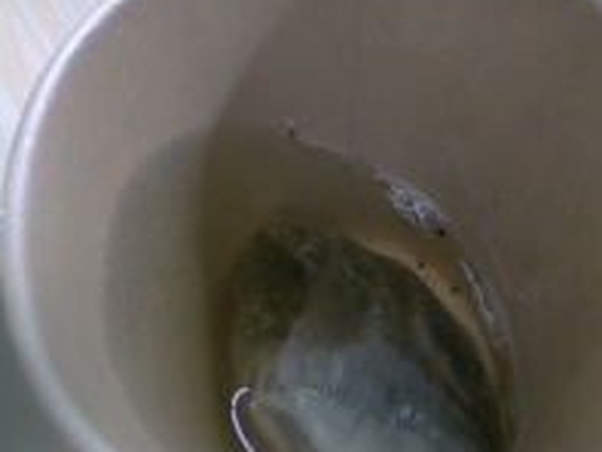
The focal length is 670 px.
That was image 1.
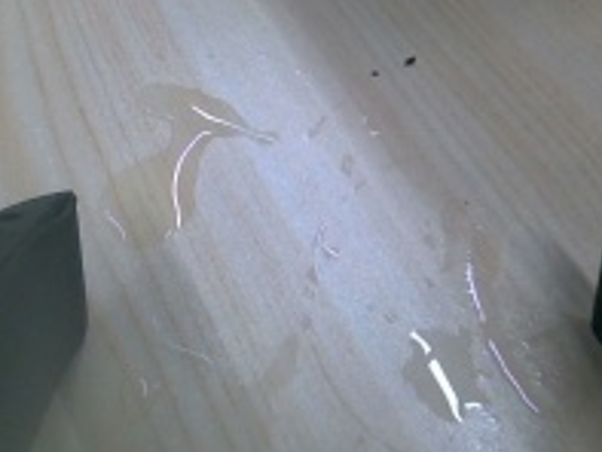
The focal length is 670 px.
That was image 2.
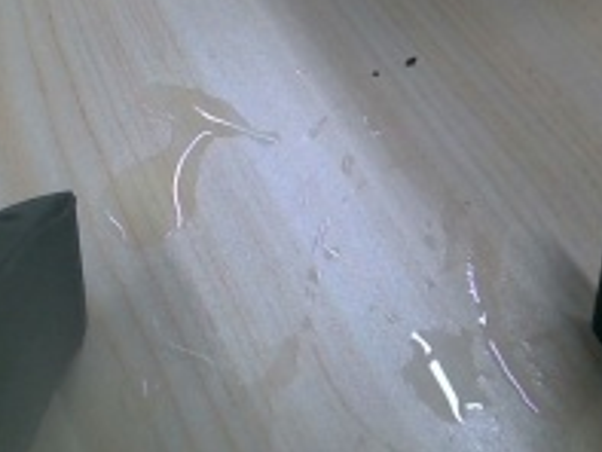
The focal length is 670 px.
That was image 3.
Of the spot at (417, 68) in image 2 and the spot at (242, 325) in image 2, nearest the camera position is the spot at (242, 325) in image 2.
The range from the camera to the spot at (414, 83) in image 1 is 11.5 cm.
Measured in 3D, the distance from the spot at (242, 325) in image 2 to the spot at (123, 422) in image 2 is 2.2 cm.
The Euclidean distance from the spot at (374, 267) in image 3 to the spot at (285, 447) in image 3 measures 3.1 cm.
